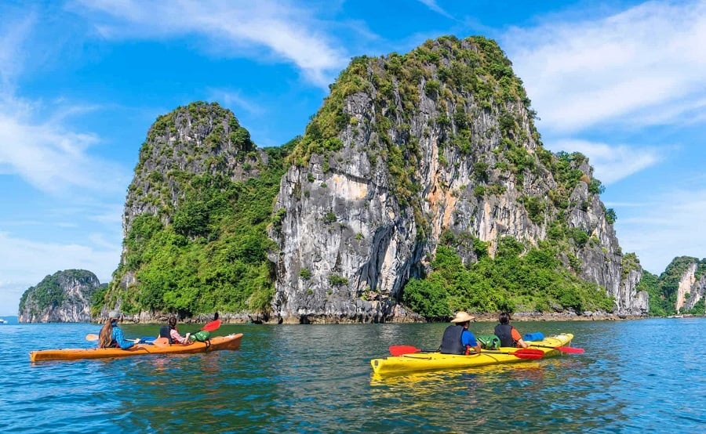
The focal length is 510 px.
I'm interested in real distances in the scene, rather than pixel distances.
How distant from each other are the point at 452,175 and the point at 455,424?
68.3 metres

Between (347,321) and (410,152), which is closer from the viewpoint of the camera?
(347,321)

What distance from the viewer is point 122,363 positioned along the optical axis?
722 inches

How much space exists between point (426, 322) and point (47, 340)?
36215 millimetres

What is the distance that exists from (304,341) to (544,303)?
4974 cm

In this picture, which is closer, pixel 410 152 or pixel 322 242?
pixel 322 242

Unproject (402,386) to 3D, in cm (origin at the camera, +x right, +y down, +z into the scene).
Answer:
(127, 441, 1327)

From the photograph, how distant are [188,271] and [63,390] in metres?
56.4

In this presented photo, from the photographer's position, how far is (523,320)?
210 ft

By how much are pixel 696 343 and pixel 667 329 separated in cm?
1921

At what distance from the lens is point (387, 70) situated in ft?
227

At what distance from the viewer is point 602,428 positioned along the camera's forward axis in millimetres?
9648

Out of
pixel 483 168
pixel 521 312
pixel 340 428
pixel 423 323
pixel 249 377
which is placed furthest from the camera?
pixel 483 168

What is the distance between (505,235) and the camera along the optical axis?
7731 centimetres

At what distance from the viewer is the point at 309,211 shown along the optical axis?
54562 millimetres

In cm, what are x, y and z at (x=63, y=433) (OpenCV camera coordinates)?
(-523, 392, 923)

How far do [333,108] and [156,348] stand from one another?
42.8m

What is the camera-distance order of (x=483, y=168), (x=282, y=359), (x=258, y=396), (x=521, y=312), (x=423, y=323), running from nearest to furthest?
1. (x=258, y=396)
2. (x=282, y=359)
3. (x=423, y=323)
4. (x=521, y=312)
5. (x=483, y=168)

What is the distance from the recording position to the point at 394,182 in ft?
194

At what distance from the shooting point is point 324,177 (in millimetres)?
55188

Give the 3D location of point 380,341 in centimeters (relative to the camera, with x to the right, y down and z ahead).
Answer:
(148, 663, 2725)

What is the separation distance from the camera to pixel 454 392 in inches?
491

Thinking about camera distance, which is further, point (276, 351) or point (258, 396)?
point (276, 351)
